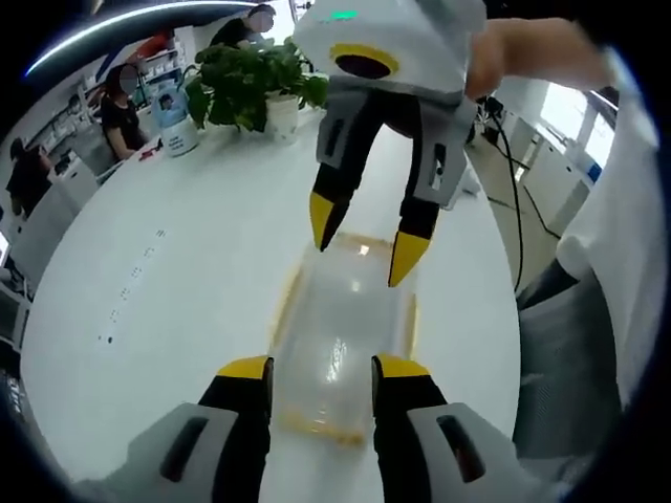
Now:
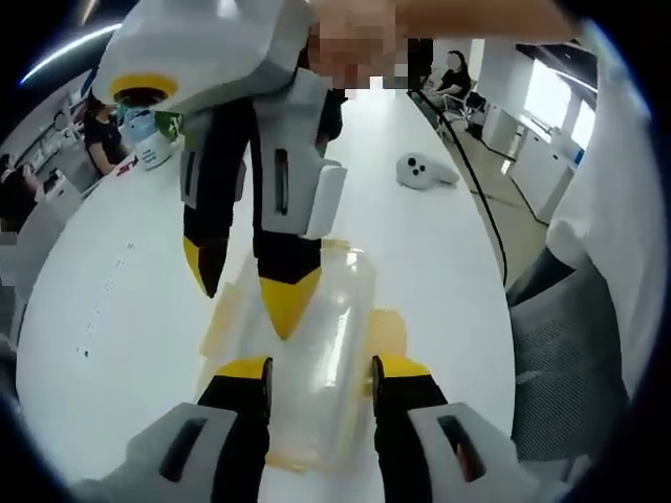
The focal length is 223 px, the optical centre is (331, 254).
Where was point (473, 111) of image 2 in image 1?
[490, 116]
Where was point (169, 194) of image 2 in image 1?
[201, 183]
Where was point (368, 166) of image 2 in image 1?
[399, 171]
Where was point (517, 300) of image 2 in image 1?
[525, 305]
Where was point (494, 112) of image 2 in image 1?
[511, 119]
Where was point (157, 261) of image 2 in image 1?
[194, 249]
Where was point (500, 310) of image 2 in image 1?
[510, 313]
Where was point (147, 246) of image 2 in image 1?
[180, 234]
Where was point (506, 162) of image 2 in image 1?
[520, 170]
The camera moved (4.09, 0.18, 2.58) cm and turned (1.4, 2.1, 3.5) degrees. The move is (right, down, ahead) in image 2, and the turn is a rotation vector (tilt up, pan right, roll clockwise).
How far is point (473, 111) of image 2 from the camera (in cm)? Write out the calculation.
Match in image 1: (490, 116)
Lens distortion: too large to triangulate
Depth ≈ 238.0 cm
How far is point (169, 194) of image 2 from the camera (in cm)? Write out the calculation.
Match in image 1: (201, 183)
Lens distortion: too large to triangulate
Depth ≈ 35.8 cm
